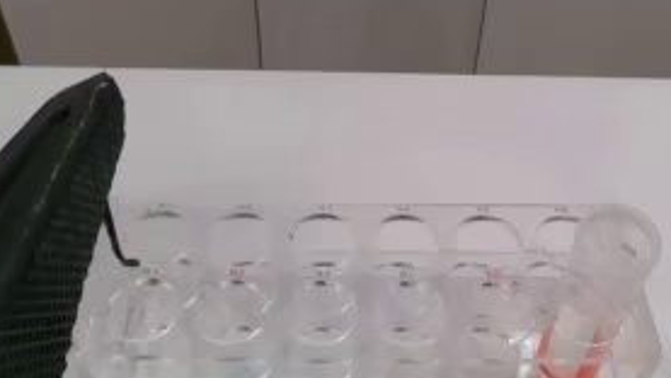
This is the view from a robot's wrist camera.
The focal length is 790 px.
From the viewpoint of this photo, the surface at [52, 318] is 0.095 m away.
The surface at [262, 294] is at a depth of 0.336 m.
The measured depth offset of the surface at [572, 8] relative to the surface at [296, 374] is 0.829 m.
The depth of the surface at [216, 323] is 0.339 m.
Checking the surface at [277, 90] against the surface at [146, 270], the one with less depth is the surface at [146, 270].
